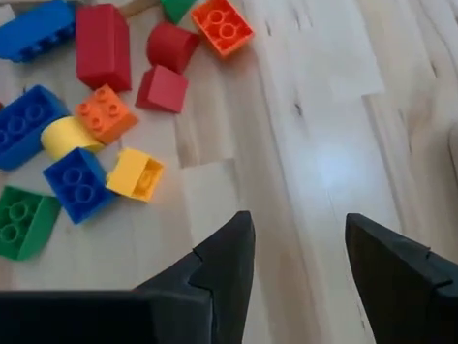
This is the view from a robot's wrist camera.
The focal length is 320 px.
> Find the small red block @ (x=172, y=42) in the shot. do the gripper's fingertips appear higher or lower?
Lower
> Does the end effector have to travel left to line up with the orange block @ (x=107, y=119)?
Yes
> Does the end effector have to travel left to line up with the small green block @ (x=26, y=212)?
Yes
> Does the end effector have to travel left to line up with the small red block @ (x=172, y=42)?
Yes
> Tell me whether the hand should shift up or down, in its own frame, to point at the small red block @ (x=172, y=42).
up
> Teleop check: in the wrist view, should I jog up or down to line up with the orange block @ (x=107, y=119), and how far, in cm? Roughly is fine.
1 up
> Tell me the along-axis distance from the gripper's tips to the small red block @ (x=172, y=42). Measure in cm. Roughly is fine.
17
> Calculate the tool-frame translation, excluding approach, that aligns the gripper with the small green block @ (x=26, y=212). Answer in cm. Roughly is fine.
19 left / 5 down
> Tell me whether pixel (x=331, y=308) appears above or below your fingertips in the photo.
Below
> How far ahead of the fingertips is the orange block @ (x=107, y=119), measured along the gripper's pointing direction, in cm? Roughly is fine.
14
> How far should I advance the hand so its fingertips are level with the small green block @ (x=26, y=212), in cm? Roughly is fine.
10
